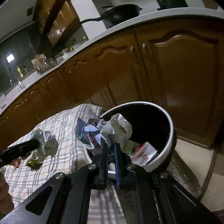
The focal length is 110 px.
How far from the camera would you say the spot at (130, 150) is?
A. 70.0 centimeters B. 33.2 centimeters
B.
